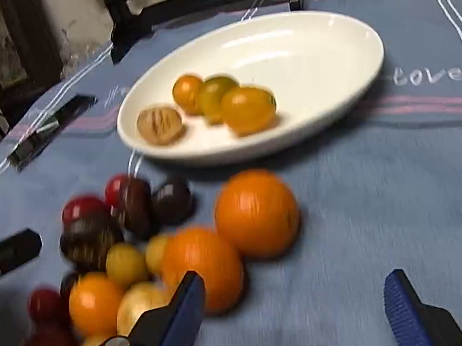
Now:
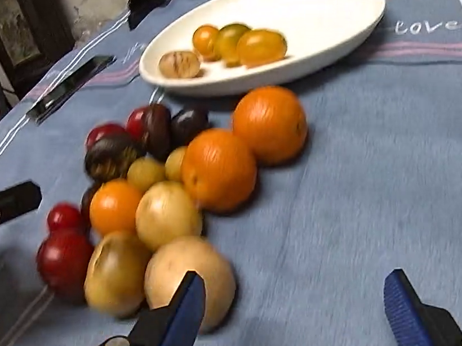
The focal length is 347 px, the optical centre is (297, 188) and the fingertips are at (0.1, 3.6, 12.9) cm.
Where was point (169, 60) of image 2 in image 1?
[147, 119]
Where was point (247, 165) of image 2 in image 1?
[232, 268]
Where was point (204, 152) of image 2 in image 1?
[185, 252]
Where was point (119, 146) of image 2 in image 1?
[94, 230]
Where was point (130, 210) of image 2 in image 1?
[111, 315]
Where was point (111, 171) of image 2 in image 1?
[89, 256]
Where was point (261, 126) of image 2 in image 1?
[247, 222]
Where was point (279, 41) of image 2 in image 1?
[267, 102]
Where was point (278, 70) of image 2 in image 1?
[266, 142]
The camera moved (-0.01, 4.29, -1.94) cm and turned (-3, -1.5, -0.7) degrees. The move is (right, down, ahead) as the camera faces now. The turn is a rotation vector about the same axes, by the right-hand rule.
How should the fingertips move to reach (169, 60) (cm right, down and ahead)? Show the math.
Same point in image 1: (147, 119)
Lens distortion: too large to triangulate
Depth: about 27.9 cm
Right of the camera: about -11.5 cm
Down from the camera: about -11.4 cm
From the fingertips = (right, down, depth) - fingertips = (-11.5, -11.4, 27.9) - (0.1, 3.6, 12.9) = (-11.6, -15.0, 15.0) cm
If I closed now, would that point be between the fingertips? no
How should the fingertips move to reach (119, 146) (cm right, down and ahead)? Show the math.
Same point in image 1: (94, 230)
Lens distortion: too large to triangulate
Depth: about 21.2 cm
Right of the camera: about -12.1 cm
Down from the camera: about -2.9 cm
From the fingertips = (right, down, depth) - fingertips = (-12.1, -2.9, 21.2) - (0.1, 3.6, 12.9) = (-12.2, -6.5, 8.3) cm
If I closed now, would that point be between the fingertips? no
